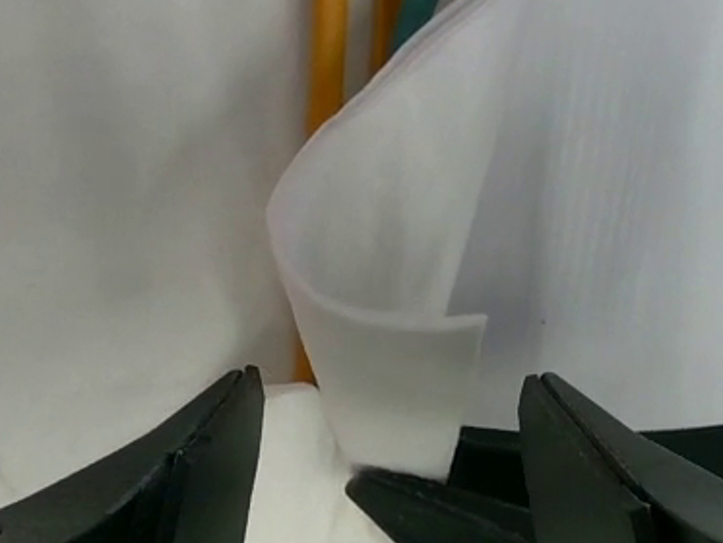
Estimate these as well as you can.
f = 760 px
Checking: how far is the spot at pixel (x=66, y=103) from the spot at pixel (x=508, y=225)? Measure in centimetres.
I'd say 11.6 cm.
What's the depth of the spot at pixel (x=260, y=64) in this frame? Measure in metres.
0.166 m.
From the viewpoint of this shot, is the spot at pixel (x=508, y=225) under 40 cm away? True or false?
true
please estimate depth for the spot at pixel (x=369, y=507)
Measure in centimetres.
It's roughly 18.5 cm from the lens.
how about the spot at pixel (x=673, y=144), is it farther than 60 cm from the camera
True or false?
false
